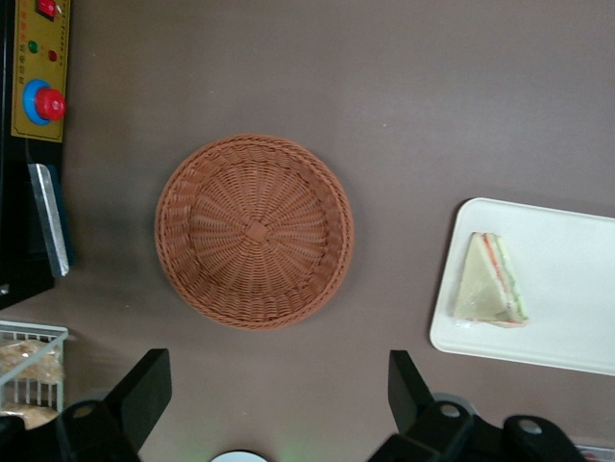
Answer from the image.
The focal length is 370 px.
lens-to-tray near [567, 336] distance: 63.3 cm
lens-to-round reddish-brown wicker basket near [255, 232] distance: 58.8 cm
lens-to-sandwich near [491, 282] distance: 55.2 cm
lens-to-pixel [551, 308] distance: 62.4 cm
lens-to-pixel [554, 442] distance: 9.0 cm
lens-to-pixel [143, 236] distance: 60.6 cm
line length the tray near [567, 336] to pixel [406, 25]: 57.2 cm
